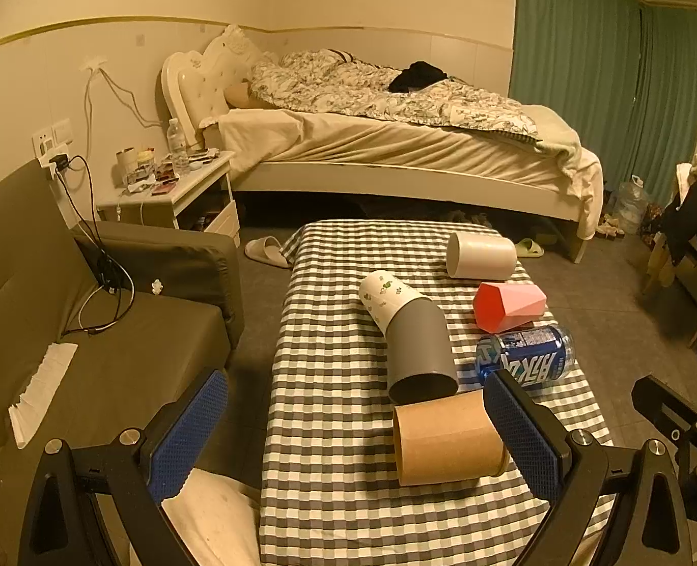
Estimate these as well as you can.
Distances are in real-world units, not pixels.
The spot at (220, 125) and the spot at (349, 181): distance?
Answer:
about 0.65 metres
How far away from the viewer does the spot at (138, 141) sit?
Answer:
about 1.00 metres
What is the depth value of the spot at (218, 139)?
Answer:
about 1.26 metres
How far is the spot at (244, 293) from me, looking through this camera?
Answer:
about 1.19 metres
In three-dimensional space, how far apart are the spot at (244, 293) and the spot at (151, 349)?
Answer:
about 0.61 metres
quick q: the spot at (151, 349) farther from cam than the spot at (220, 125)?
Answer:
no
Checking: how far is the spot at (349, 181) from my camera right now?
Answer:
about 1.31 metres
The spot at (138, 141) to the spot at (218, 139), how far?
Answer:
about 0.39 metres
